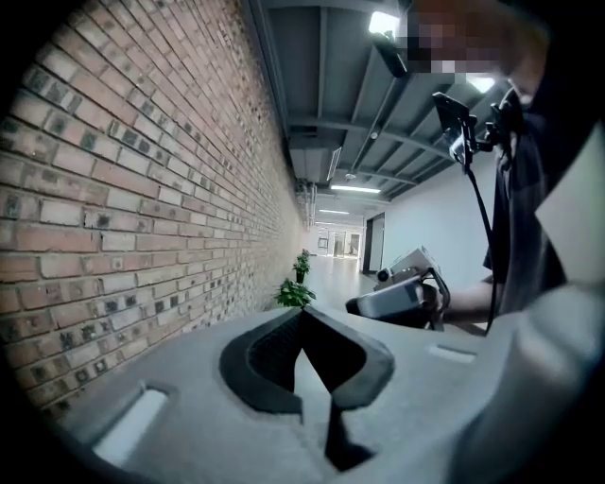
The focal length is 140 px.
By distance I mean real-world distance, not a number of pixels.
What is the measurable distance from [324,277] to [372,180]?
2.95 m

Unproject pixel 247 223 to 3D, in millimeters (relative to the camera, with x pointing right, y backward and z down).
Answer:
(-470, -1176, -121)

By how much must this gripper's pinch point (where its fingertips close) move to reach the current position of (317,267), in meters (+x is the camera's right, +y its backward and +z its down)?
(0.440, -4.052, 0.848)

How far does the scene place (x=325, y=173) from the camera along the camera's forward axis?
2554 mm

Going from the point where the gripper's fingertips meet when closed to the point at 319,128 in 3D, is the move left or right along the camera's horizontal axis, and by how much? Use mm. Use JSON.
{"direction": "right", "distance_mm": 248}

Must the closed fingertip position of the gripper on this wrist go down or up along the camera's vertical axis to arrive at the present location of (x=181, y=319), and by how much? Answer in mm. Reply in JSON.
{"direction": "down", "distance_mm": 320}

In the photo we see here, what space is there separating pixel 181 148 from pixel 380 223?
4.68 meters

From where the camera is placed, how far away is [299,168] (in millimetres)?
2465

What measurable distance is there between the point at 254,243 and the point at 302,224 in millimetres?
2957

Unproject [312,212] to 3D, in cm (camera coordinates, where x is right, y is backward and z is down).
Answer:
(29.4, -399.5, -72.4)

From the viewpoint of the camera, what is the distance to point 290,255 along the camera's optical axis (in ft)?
13.04

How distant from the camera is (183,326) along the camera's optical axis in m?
0.49

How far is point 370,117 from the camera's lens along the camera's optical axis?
4.910ft

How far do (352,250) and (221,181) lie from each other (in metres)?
3.92

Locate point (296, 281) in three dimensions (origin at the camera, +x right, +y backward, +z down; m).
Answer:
(-0.164, -3.998, 1.255)

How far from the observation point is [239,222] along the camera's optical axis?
1.03 metres

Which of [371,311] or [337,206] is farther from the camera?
[337,206]

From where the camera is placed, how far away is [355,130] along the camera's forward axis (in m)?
1.76

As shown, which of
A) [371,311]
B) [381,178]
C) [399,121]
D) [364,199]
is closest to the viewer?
[371,311]

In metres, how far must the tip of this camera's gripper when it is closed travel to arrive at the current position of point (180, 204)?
0.66

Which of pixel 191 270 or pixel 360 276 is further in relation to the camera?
pixel 360 276

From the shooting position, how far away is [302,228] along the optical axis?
4252mm

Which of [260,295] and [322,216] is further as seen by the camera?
[322,216]

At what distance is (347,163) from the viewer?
2.71m

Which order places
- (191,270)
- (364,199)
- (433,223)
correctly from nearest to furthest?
1. (191,270)
2. (433,223)
3. (364,199)

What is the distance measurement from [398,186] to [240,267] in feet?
13.20

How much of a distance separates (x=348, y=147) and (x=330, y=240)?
2.53 m
